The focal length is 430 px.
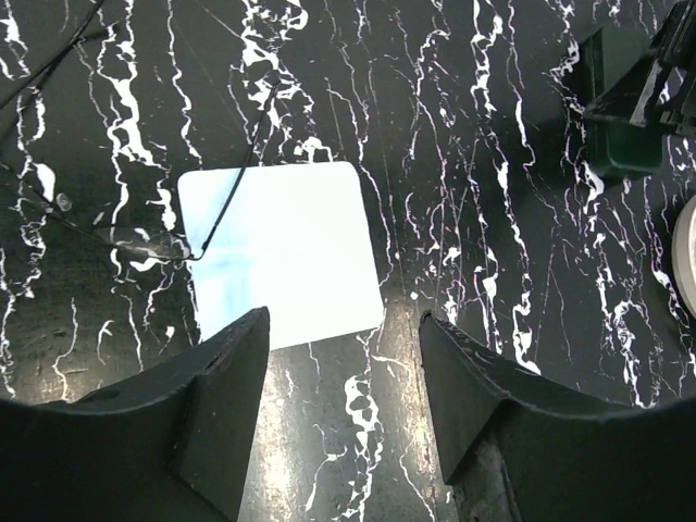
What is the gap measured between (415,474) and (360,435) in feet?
0.19

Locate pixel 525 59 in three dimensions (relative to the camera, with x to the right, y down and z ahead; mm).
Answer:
(185, -216, 440)

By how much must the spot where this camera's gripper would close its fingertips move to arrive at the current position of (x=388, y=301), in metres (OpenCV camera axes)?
(0.034, 0.011, 0.195)

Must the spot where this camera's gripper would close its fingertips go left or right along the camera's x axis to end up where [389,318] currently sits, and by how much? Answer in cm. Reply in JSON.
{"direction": "right", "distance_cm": 3.4}

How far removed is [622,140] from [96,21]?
482mm

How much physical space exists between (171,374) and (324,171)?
0.27 meters

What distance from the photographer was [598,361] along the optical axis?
42.4 cm

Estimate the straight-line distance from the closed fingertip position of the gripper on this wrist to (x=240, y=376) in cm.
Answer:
4.8

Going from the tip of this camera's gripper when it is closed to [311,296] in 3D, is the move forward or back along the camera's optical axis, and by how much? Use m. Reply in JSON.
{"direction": "forward", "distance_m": 0.172}

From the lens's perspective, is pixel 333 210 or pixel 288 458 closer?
pixel 288 458

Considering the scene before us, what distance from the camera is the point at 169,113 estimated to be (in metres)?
0.30

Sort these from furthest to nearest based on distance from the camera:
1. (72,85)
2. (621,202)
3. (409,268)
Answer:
(621,202) > (409,268) > (72,85)

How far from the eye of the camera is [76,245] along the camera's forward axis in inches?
10.54

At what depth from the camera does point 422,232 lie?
36.5 cm

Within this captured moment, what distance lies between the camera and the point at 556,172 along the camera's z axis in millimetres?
435

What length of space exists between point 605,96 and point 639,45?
88mm

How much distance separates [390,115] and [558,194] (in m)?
0.20

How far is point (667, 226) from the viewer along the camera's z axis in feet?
1.61

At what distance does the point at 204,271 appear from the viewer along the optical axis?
29.5 centimetres

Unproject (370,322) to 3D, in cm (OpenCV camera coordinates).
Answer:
(1.6, 4.5, 33.6)

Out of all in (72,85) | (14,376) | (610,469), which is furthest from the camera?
(72,85)

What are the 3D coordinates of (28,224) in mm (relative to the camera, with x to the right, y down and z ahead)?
(-199, -25, 259)

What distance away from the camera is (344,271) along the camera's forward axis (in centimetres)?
33.3

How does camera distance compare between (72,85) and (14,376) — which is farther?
(72,85)

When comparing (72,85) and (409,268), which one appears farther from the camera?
(409,268)

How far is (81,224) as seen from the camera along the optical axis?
0.27 m

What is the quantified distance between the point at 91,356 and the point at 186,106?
0.597 ft
